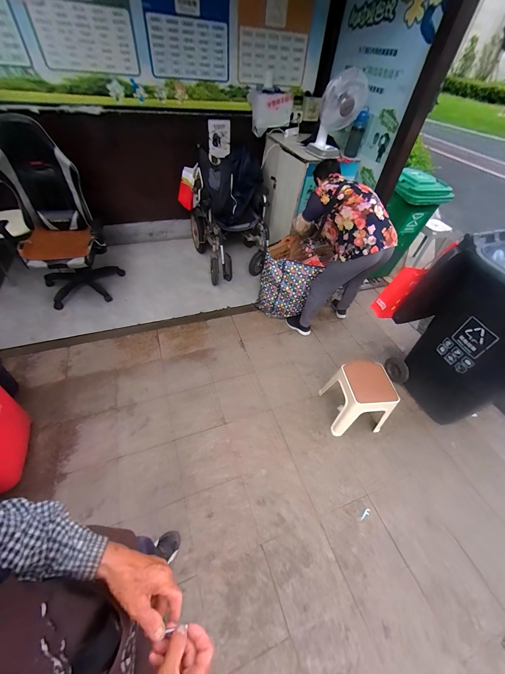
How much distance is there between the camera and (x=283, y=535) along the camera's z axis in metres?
1.244

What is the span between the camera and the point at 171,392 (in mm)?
1659

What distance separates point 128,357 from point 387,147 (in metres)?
2.297

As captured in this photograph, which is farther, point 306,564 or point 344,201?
point 344,201

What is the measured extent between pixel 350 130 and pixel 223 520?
2595mm

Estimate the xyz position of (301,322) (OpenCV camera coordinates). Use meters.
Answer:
(0.395, -0.117, 2.073)

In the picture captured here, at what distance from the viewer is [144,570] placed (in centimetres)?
41.0

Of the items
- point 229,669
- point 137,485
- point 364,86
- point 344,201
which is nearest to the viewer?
point 229,669

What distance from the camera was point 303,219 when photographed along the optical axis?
1.673m

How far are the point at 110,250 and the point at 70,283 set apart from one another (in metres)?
0.533

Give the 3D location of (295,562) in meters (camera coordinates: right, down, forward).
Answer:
(0.195, 1.030, 1.176)

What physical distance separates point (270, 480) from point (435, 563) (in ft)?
2.681

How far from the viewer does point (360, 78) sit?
1.582 meters

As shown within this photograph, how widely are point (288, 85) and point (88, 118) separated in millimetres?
1566

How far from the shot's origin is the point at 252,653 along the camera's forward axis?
0.992m

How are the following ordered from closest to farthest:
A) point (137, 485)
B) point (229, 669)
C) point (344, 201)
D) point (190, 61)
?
point (229, 669) → point (137, 485) → point (344, 201) → point (190, 61)

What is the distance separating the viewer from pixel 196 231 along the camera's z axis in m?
2.562

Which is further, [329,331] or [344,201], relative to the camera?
[329,331]

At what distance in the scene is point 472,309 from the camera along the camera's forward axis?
132.1 centimetres

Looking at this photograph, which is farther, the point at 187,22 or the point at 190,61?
the point at 190,61

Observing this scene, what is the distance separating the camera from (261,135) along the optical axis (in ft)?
7.365

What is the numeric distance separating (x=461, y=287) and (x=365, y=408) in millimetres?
796

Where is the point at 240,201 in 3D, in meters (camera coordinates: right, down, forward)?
(-0.113, -1.232, 2.343)
